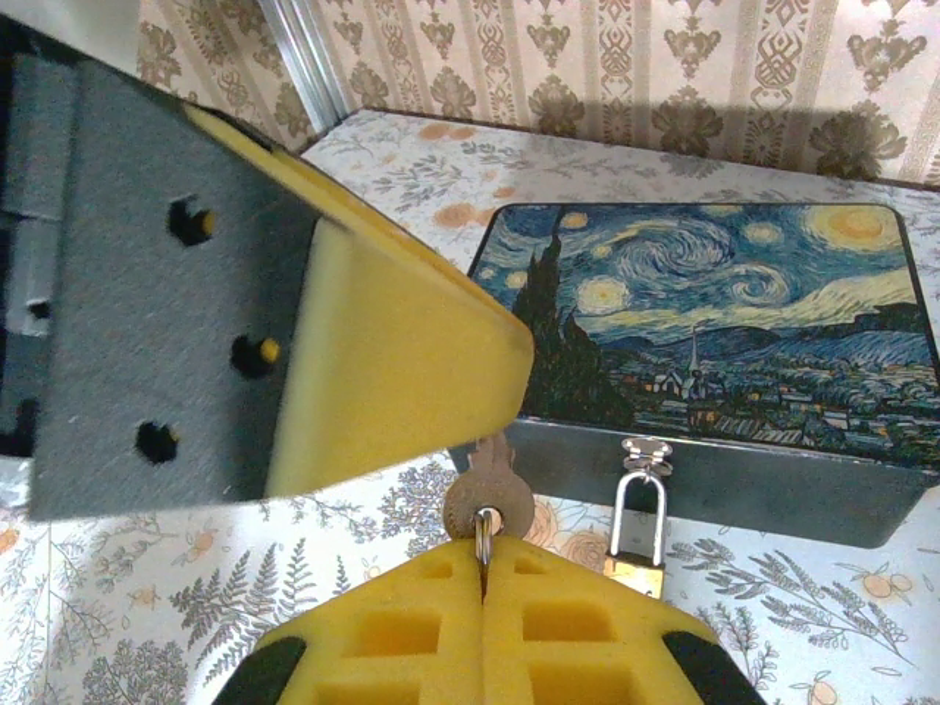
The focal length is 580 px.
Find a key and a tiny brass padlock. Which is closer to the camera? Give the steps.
Key: pixel (489, 491), depth ≈ 9.4 cm
Tiny brass padlock: pixel (635, 566), depth ≈ 28.4 cm
Compare the depths: 9.4 < 28.4
Closer to the camera: key
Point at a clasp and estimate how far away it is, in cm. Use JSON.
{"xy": [646, 457], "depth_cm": 27.4}
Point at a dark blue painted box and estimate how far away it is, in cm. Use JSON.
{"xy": [733, 323], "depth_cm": 29.4}
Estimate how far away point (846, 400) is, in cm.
25.3
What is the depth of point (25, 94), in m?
0.071
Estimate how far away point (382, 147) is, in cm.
68.9
